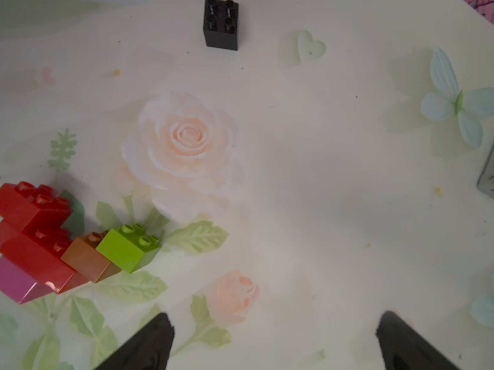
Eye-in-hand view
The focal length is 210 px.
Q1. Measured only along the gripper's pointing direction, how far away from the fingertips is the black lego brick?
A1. Around 18.7 centimeters.

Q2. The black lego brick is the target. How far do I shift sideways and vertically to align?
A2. 5.4 centimeters to the left, then 13.5 centimeters up.

